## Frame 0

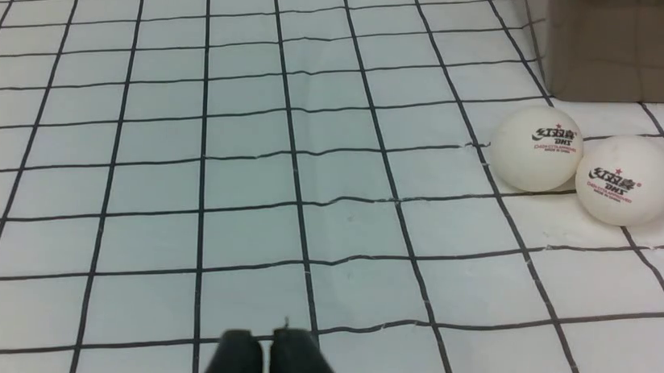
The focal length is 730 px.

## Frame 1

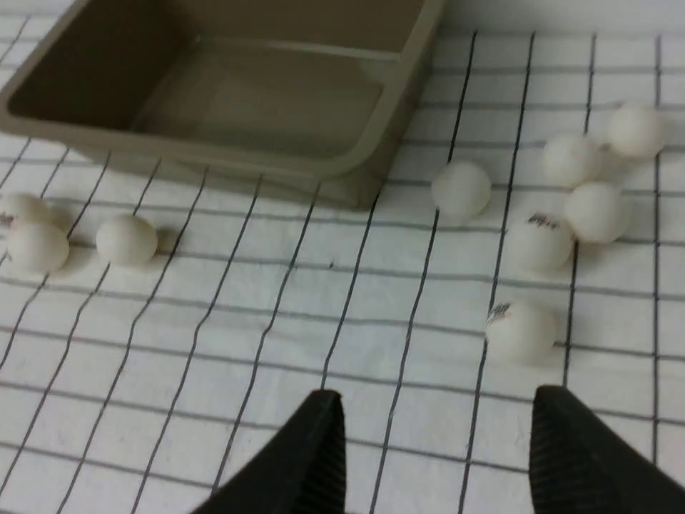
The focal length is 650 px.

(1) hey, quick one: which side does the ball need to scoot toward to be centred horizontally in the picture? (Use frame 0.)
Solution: left
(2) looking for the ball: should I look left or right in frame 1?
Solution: right
